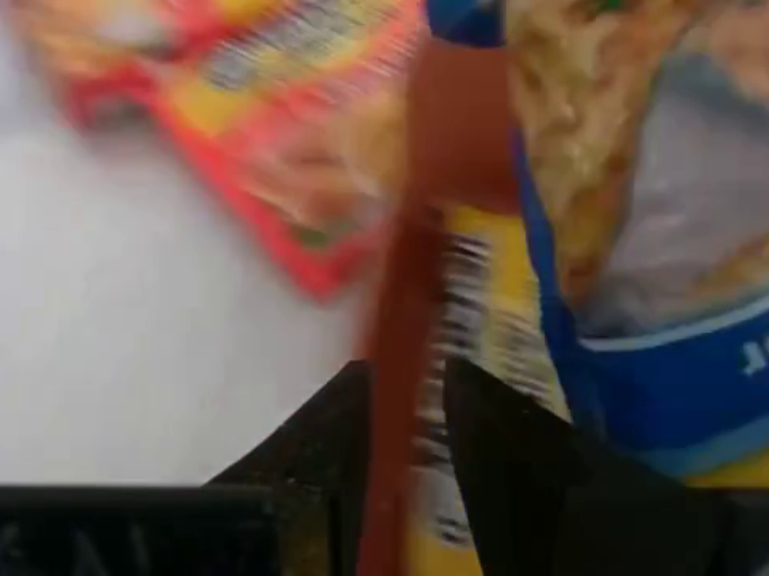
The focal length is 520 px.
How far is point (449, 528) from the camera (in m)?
0.132
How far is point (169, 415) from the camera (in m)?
0.173
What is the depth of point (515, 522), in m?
0.070
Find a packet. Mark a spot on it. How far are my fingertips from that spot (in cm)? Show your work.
Where the fingertips would meet: at (405, 378), depth ≈ 10.9 cm
Packet: at (279, 98), depth ≈ 20.4 cm
Forward = object depth − fingertip depth = 20.4 − 10.9 = 9.5 cm
Right of the fingertips ≈ -4.0 cm
Down from the fingertips ≈ -9.4 cm
Straight-line distance = √(forward² + right² + down²) = √(9.5² + (-4.0)² + (-9.4)²) = 14.0 cm
